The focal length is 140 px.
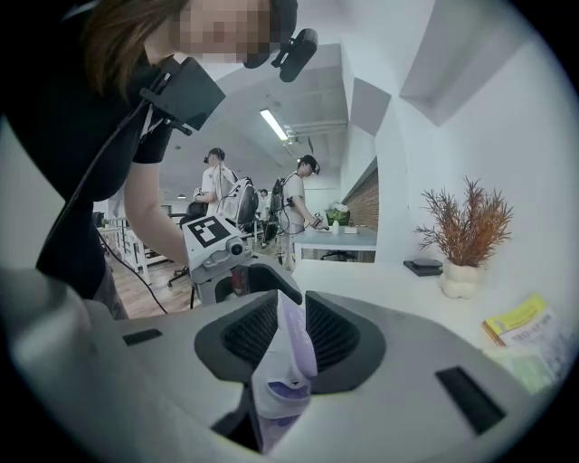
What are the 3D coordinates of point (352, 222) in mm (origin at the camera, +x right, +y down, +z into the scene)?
(1409, -140, 3021)

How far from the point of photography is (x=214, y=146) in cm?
352.1

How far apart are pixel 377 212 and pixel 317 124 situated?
2399 mm

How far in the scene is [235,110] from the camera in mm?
2310

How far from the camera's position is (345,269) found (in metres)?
0.446

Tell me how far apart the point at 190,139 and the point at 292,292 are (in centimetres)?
486.7

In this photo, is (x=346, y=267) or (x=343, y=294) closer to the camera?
(x=343, y=294)

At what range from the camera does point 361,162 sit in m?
1.504

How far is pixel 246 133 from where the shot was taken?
3191mm

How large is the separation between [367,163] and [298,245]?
3.582 ft

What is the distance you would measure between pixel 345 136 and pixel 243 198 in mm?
3108

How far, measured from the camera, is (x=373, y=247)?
0.894 m

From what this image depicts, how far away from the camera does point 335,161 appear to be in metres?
4.420

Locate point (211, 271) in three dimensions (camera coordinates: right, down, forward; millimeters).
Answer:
(-115, 63, 175)

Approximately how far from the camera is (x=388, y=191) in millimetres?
628

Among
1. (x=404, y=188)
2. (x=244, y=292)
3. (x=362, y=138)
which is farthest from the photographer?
(x=362, y=138)

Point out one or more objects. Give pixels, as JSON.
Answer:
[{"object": "lid", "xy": [287, 362]}]

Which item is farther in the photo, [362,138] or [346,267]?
[362,138]
